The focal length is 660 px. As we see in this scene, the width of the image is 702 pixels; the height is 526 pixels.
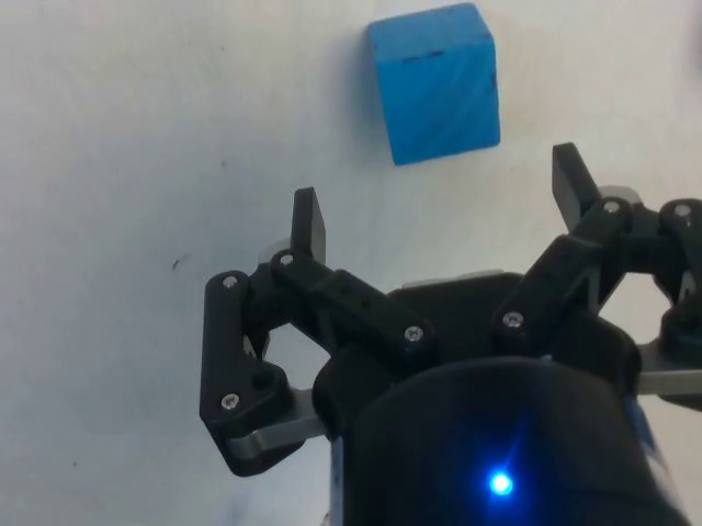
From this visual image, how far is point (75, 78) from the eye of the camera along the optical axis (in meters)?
0.325

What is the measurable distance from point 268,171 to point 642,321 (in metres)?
0.258

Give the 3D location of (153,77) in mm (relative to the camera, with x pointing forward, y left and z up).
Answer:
(326, 97, 96)

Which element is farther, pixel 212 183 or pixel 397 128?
pixel 212 183

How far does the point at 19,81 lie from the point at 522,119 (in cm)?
25.0

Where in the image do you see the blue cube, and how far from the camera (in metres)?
[436, 82], 0.280 metres

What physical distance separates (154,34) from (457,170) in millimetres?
167

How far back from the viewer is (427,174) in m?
0.363

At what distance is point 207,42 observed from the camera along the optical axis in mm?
315

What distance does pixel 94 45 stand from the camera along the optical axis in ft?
1.036

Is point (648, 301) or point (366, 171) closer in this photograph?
point (366, 171)

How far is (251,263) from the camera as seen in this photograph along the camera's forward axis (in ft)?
1.297

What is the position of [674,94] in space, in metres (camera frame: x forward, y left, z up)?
(0.339, -0.161, 0.091)

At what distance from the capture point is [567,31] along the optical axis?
0.318m

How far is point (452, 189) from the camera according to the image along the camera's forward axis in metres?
0.369

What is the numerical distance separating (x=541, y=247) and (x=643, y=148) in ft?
0.251

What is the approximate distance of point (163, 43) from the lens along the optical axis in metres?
0.315

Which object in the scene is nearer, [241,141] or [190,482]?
[241,141]
